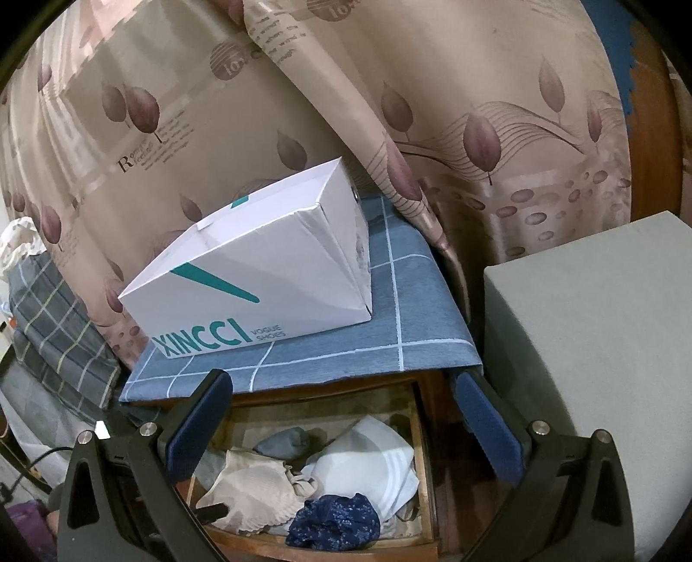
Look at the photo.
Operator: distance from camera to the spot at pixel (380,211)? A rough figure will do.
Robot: 0.42 m
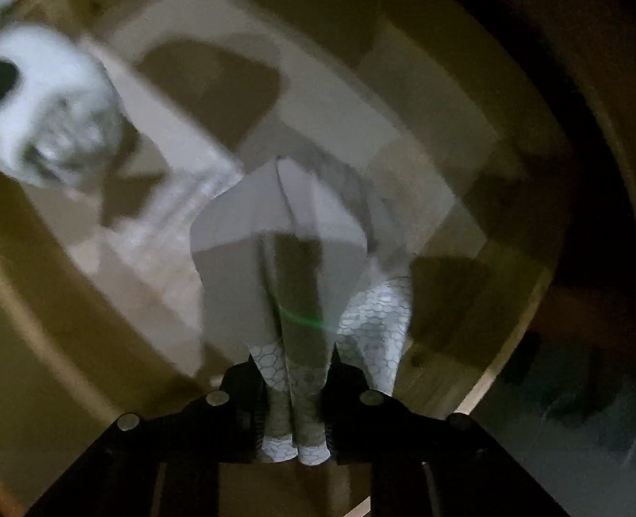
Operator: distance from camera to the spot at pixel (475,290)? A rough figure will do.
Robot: 0.17 m
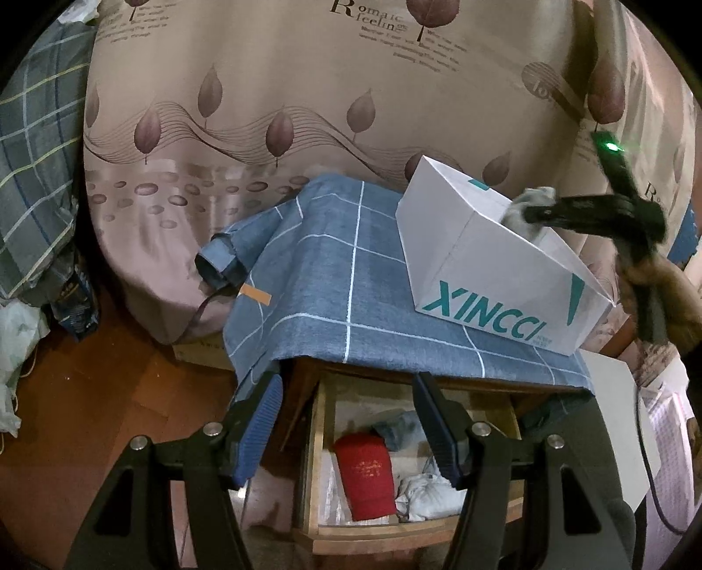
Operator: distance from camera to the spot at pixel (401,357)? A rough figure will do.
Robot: 0.20 m
